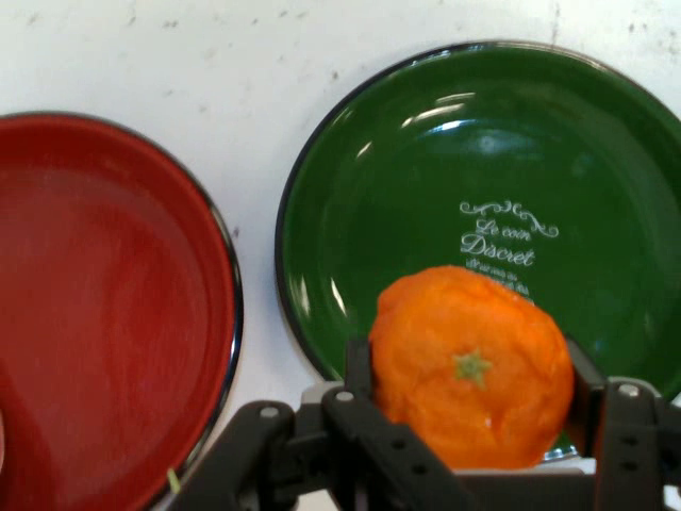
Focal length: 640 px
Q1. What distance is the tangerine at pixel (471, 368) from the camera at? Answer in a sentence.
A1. The camera depth at the tangerine at pixel (471, 368) is 6.0 inches.

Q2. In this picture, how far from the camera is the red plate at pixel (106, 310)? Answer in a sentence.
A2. Relative to the camera, the red plate at pixel (106, 310) sits at a depth of 14.3 inches.

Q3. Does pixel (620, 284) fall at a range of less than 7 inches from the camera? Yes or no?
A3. no

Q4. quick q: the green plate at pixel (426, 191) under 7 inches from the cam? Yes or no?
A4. no

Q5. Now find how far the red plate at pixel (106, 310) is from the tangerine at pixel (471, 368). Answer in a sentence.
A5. Taking depth into account, the tangerine at pixel (471, 368) and the red plate at pixel (106, 310) are 10.4 inches apart.

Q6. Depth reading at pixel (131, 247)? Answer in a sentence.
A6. Pixel (131, 247) sits 14.5 inches from the camera.

